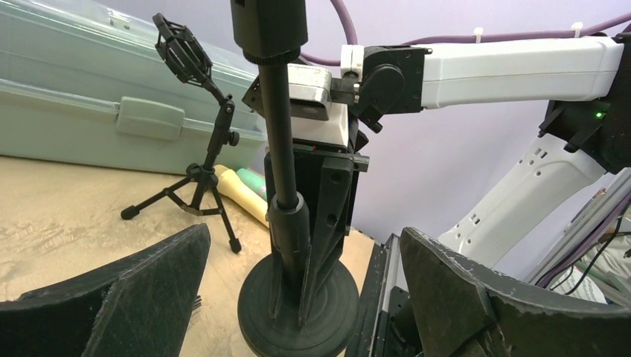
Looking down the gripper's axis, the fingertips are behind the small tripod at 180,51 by 0.266 m.
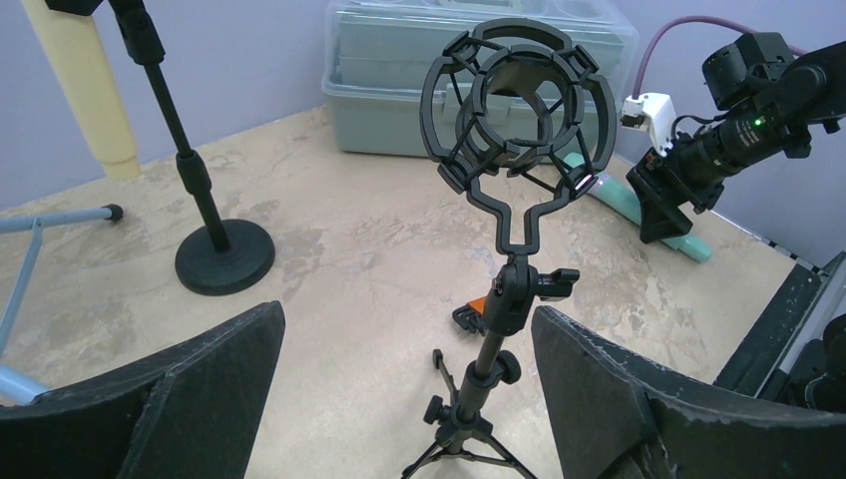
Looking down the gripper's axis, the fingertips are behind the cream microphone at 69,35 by 0.202 m.
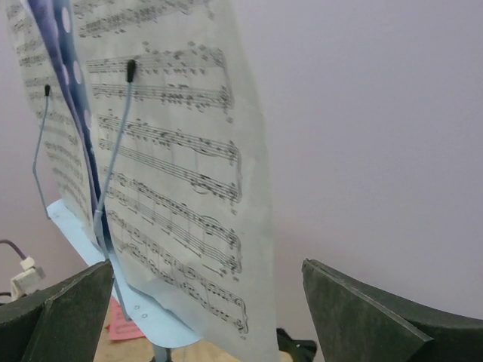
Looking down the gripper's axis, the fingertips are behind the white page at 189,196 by 0.056 m.
